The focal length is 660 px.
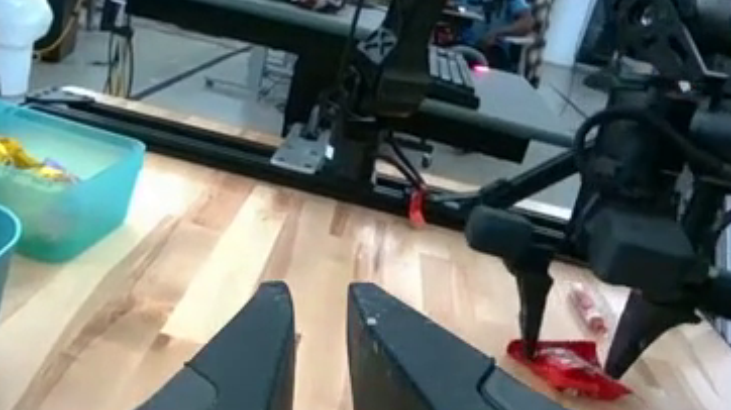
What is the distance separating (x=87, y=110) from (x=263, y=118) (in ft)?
10.265

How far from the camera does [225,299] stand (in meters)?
0.463

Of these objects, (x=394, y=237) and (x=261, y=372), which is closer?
(x=261, y=372)

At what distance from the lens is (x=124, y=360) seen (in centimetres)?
37.0

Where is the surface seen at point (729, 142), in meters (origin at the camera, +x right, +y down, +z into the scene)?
(0.206, -0.036, 0.411)

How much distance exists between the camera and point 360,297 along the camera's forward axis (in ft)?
0.329

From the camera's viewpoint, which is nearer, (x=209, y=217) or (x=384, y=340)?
(x=384, y=340)

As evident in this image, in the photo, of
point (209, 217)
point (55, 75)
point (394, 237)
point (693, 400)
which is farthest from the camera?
point (55, 75)

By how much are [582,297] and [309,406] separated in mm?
335

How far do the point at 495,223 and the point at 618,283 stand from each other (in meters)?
0.089

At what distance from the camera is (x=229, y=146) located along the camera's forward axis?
75.3 cm

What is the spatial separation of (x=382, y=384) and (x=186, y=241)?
0.470m

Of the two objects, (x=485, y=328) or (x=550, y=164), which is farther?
(x=550, y=164)

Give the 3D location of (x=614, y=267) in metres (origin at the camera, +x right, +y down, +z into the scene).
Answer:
(0.145, 0.037, 0.415)

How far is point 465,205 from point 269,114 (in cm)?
332.5

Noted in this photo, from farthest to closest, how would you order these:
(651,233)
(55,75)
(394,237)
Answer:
1. (55,75)
2. (394,237)
3. (651,233)

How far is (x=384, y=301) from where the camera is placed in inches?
3.84

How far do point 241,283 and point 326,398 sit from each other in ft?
0.435

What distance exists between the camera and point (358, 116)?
27.09 inches

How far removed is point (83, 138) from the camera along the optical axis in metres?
0.532

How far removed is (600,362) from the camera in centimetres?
52.0

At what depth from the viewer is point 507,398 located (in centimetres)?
7.0

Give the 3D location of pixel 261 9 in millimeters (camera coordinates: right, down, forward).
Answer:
(-163, -304, 1001)
